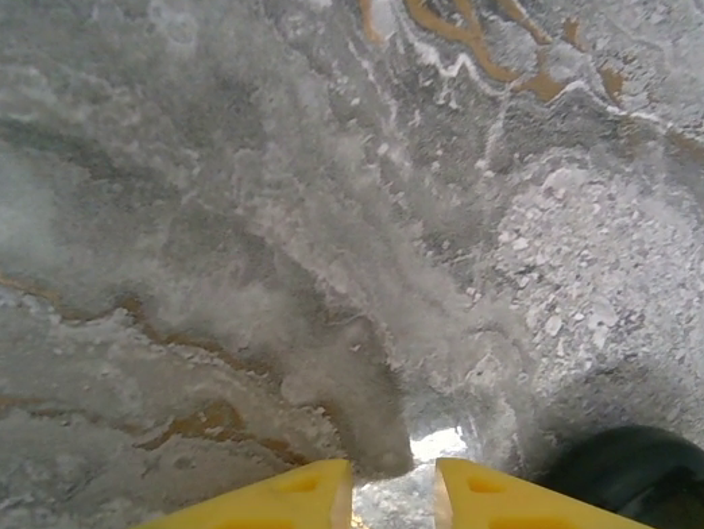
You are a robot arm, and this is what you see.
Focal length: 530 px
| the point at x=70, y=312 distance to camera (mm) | 75 |
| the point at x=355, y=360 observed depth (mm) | 90 |
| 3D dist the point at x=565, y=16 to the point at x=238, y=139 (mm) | 60 |
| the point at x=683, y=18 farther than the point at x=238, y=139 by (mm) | 21 |
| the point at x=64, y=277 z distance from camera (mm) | 74 |
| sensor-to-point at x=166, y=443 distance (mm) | 82 |
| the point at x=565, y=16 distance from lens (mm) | 90 |
